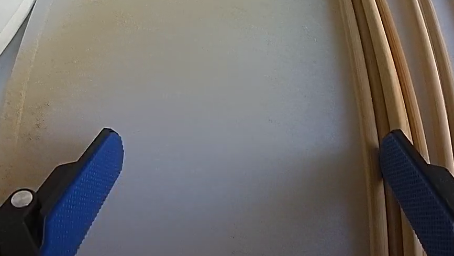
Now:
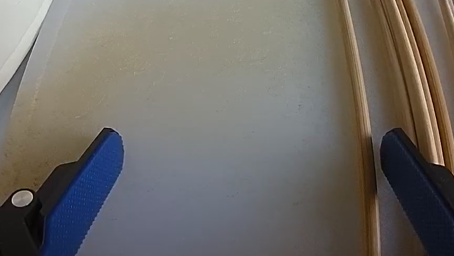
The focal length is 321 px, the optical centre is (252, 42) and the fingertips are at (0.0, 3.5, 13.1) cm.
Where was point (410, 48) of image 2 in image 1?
[372, 6]
